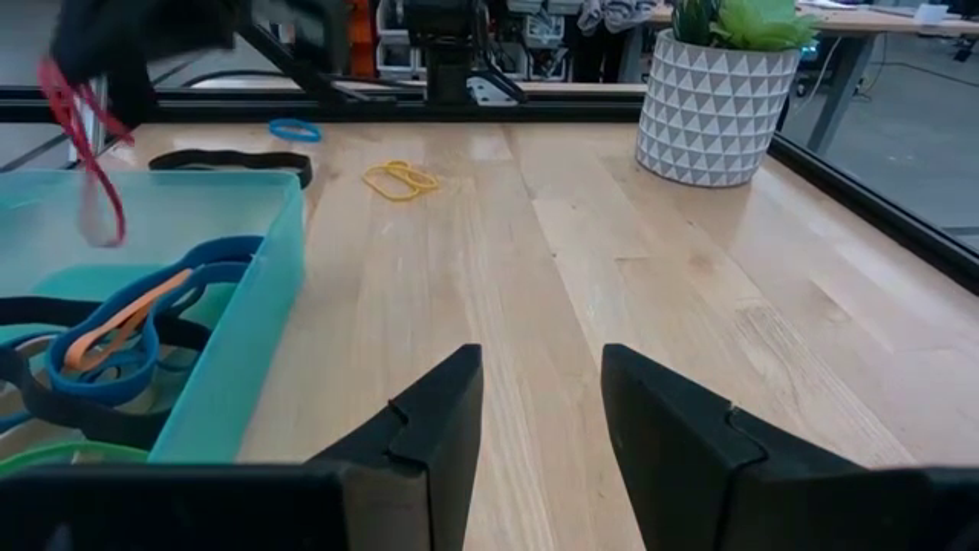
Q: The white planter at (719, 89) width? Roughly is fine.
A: ~12 cm
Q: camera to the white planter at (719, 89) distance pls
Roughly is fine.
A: ~43 cm
